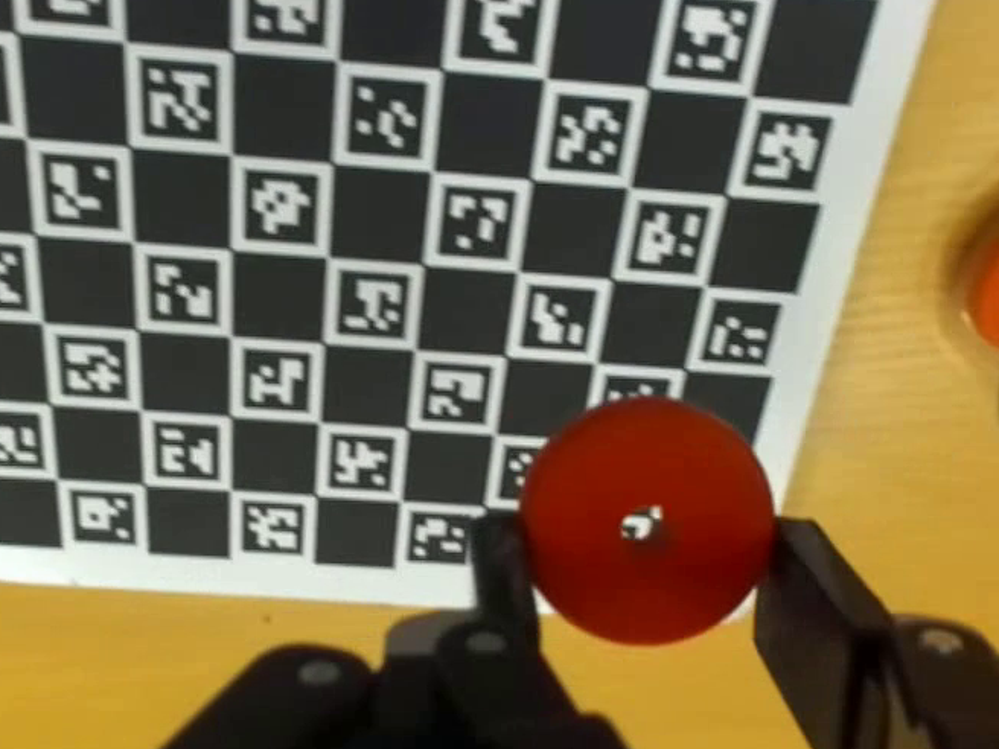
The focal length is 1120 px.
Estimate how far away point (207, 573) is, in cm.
27.4
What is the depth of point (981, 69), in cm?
22.7
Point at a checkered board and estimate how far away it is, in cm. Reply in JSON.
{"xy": [84, 230], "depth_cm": 22.9}
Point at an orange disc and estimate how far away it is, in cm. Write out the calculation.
Position in the image: (646, 494)
Opposite edges: (620, 401), (677, 639)
Size in pixels = √((677 - 620)² + (639 - 401)²) = 245 px
Physical size ≈ 3.5 cm
Depth = focal length × physical size / size in pixels = 1120 × 3.5 / 245 = 16.0 cm
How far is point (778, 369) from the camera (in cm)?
24.8
